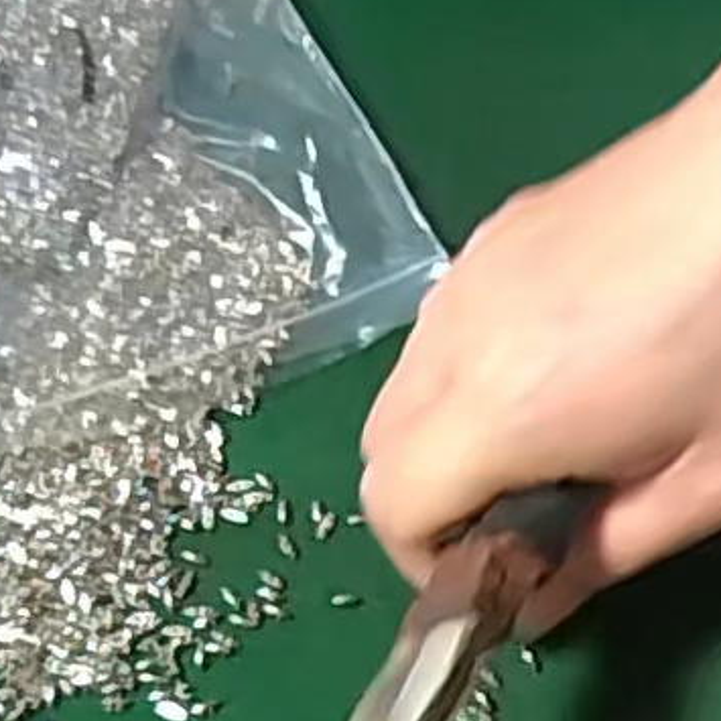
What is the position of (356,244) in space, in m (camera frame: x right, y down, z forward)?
(-0.001, -0.029, 0.312)

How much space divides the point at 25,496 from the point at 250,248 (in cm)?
8.2

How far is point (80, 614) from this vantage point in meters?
0.27

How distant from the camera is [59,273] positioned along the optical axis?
30.3 centimetres

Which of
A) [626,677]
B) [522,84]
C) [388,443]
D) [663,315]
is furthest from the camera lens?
[522,84]

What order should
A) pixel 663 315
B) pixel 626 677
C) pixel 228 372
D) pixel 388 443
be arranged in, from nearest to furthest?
pixel 663 315, pixel 388 443, pixel 626 677, pixel 228 372

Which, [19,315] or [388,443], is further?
[19,315]

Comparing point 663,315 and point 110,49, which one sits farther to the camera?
point 110,49

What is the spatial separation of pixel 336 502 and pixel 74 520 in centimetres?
5.9

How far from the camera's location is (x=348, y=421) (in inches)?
11.60

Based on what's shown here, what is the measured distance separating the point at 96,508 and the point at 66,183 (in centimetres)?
8.2

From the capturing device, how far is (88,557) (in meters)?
0.28

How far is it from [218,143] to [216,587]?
11.8cm

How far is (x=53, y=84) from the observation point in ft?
1.04

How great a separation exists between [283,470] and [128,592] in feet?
0.15

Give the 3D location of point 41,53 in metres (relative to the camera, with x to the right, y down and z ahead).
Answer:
(-0.082, -0.079, 0.319)

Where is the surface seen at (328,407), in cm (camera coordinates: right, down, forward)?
(-0.8, 1.1, 29.6)

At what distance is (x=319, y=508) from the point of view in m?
0.29

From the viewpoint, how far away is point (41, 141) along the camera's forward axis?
31.0cm

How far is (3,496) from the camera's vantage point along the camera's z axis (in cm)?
28.6

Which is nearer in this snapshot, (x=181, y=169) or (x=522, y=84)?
(x=181, y=169)

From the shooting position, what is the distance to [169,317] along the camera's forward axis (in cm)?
30.1

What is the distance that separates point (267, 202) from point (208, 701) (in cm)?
12.4
